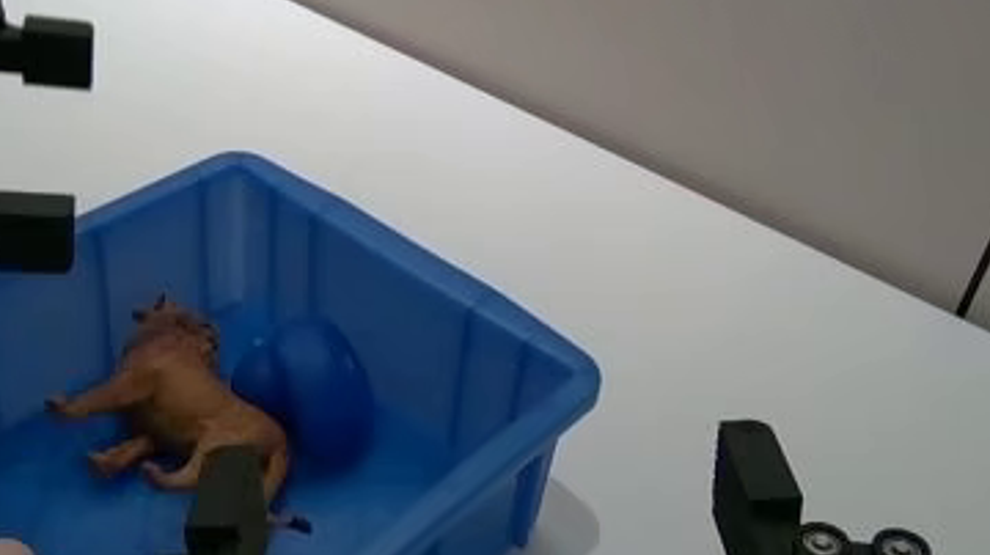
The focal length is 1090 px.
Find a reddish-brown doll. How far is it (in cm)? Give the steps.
Position in the image: (191, 408)
Edge pixels: (111, 473), (232, 387)
Size in the image = √((232 − 111)² + (473 − 387)²) = 148 px
Real size ≈ 4.9 cm
Depth = focal length × real size / size in the image = 1090 × 4.9 / 148 = 36.1 cm
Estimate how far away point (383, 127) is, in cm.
59.1
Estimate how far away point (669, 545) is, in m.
0.377
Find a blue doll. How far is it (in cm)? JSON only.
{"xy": [312, 383], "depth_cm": 37.2}
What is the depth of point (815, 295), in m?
0.507
